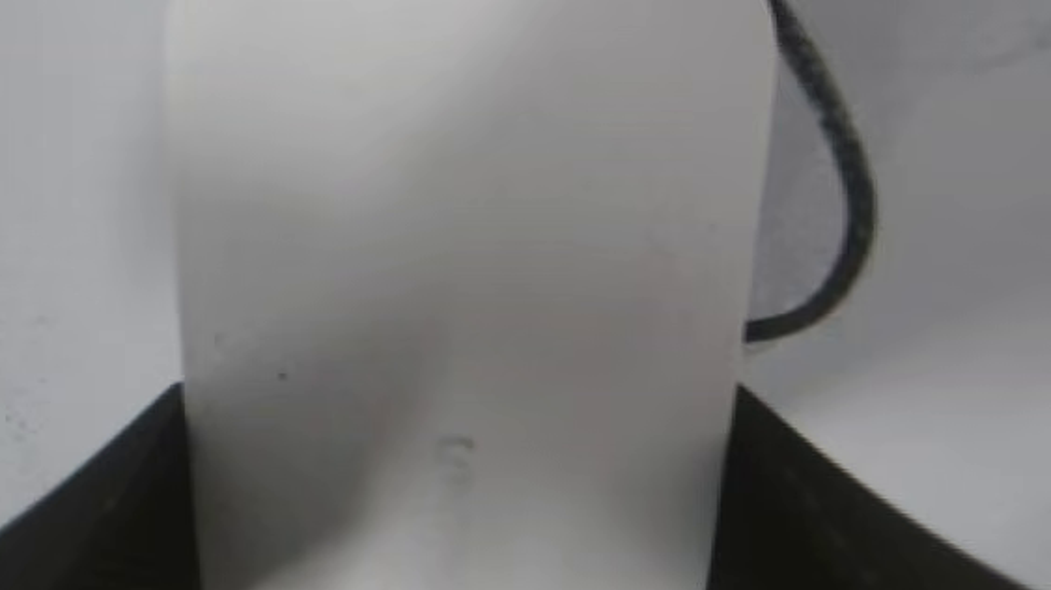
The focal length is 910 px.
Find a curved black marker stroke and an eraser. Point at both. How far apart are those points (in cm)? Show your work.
Curved black marker stroke: pixel (861, 196), depth ~ 13.2 cm
Eraser: pixel (454, 210), depth ~ 9.4 cm
Offset across the image ~ 5.8 cm
Depth offset = 13.2 - 9.4 = 3.8 cm
Total distance = sqrt(offset across the image**2 + depth offset**2) = sqrt(5.8**2 + 3.8**2) = 6.9 cm
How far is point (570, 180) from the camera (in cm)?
9.3
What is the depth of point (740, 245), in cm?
9.5
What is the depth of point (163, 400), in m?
0.108
